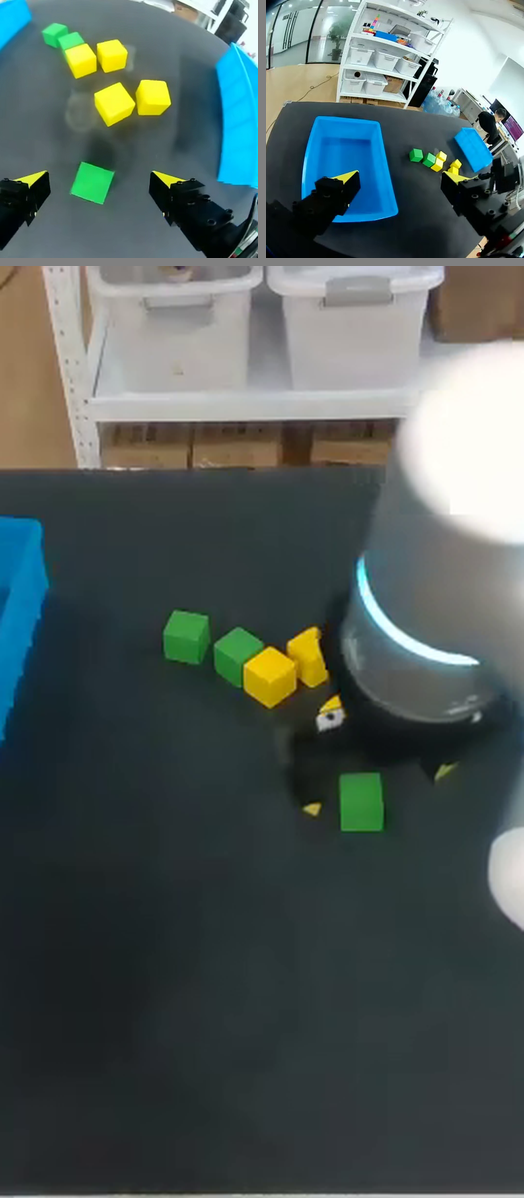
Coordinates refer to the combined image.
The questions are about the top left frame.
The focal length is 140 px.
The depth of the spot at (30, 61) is 15.6 cm.
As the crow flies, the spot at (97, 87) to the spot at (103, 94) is 4.1 cm.
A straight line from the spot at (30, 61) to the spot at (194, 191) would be 24.9 cm long.
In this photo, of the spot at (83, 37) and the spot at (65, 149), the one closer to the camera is the spot at (65, 149).
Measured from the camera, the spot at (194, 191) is 7.1 cm away.
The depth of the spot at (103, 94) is 12.6 cm.
